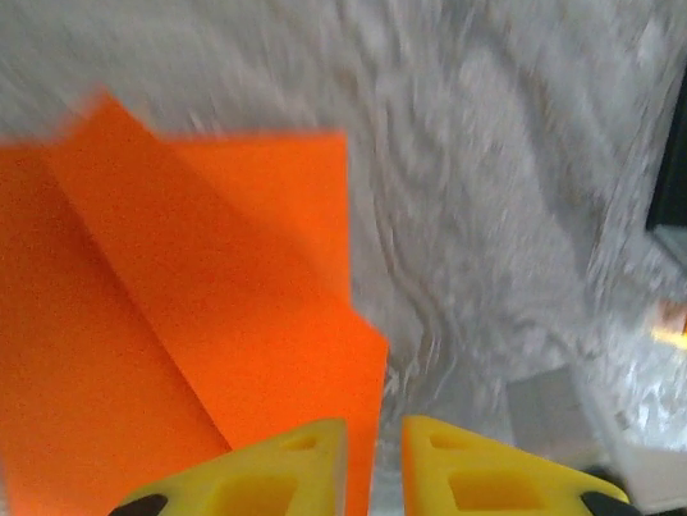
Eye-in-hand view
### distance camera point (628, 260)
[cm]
Its depth is about 33.4 centimetres.

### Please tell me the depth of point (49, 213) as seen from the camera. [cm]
Its depth is about 10.6 centimetres.

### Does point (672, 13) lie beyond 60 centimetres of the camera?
no

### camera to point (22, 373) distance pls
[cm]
About 10.7 centimetres from the camera.

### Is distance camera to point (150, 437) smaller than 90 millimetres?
no

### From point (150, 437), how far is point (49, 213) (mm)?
60 millimetres

